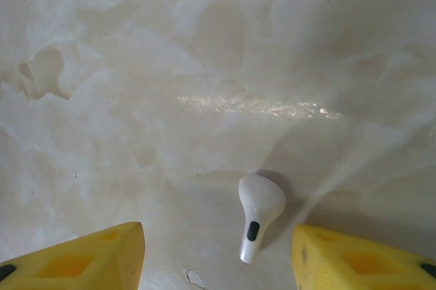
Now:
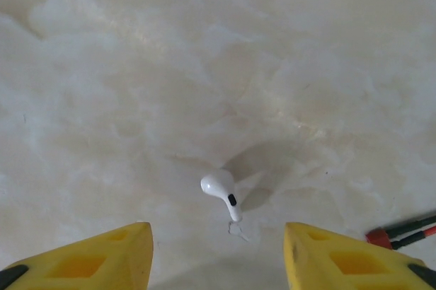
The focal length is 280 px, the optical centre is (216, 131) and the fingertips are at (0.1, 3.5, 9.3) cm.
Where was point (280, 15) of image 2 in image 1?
out of view
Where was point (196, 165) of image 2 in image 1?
[224, 177]
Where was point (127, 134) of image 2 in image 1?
[147, 162]
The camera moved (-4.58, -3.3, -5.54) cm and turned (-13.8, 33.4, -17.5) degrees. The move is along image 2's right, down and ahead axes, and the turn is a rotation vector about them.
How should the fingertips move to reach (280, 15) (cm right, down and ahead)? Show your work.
Same point in image 1: out of view, so can't triangulate
Depth ≈ 12.6 cm
Right of the camera = (x − centre x) × depth ÷ focal length = (280 − 216) × 12.6 ÷ 280 = 2.9 cm
Down from the camera = (y − centre y) × depth ÷ focal length = (15 − 131) × 12.6 ÷ 280 = -5.2 cm
Offset = (right, down, depth) − fingertips = (2.9, -5.2, 12.6) − (0.1, 3.5, 9.3) = (2.8, -8.7, 3.3) cm
Would the fingertips close on that exact spot? no
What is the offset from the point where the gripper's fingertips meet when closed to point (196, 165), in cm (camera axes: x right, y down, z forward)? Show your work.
Same point in image 1: (224, 177)
Lens distortion: small
Without the rotation = (224, 177) rotated by (13.8, -33.4, 17.5) degrees = (39, 82)
Parallax in x = 39 − 196 = -157 px
Pixels from centre = 39 − 216 = -177 px
Depth = (focal length × move right − pixels from centre × move ahead) ÷ parallax = (280 × (-4.58) − (-177) × (-5.54)) ÷ (-157) = (-1282.4 − 980.58) ÷ (-157) = -2262.98 ÷ (-157) = 14.4 cm
Right of the camera = (x − centre x) × depth ÷ focal length = (196 − 216) × 14.4 ÷ 280 = -1.0 cm
Down from the camera = (y − centre y) × depth ÷ focal length = (165 − 131) × 14.4 ÷ 280 = 1.7 cm
Offset = (right, down, depth) − fingertips = (-1.0, 1.7, 14.4) − (0.1, 3.5, 9.3) = (-1.1, -1.8, 5.1) cm
Would the fingertips close on that exact spot? no
